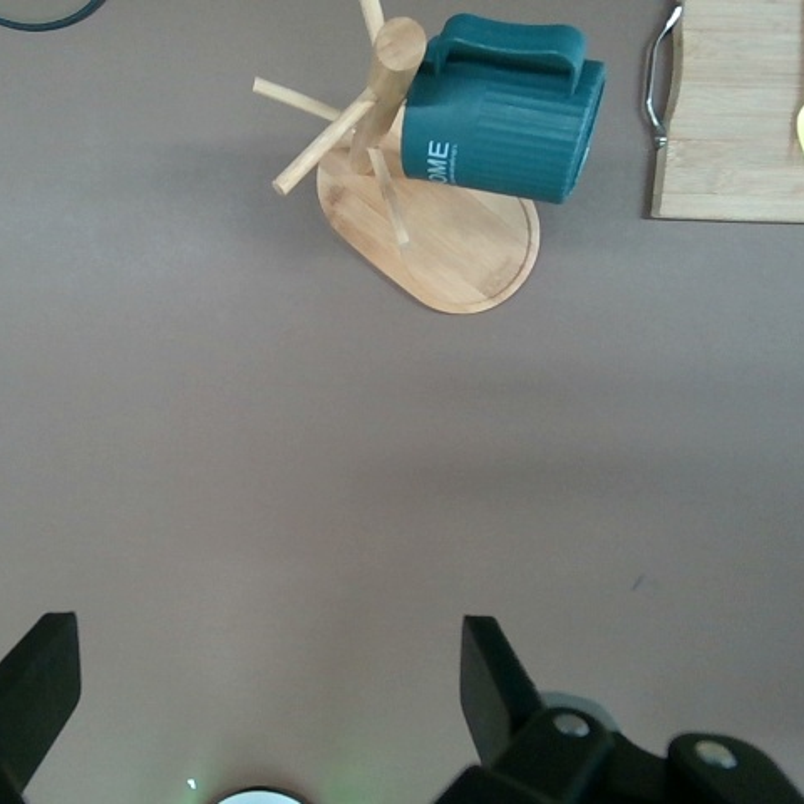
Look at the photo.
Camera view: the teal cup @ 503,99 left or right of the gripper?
right
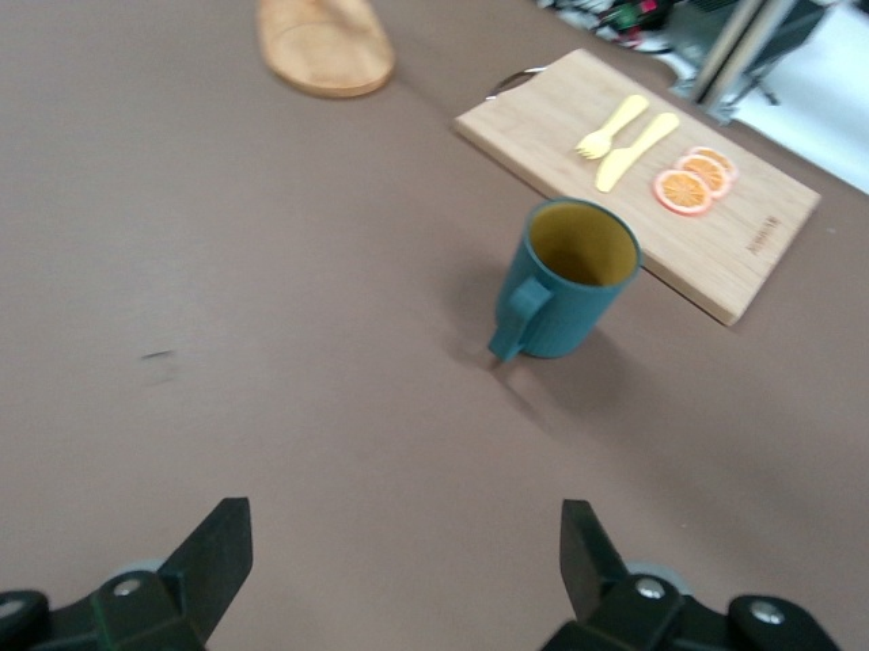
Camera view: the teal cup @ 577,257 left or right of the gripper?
right
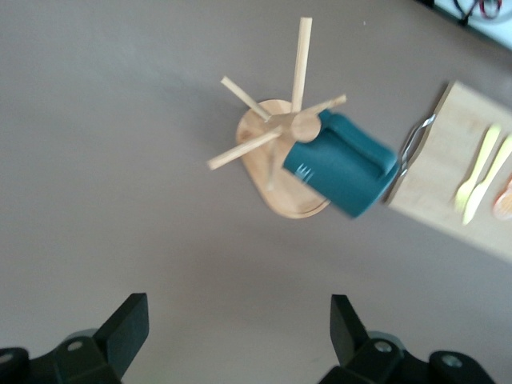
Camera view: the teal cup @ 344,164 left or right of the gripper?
right
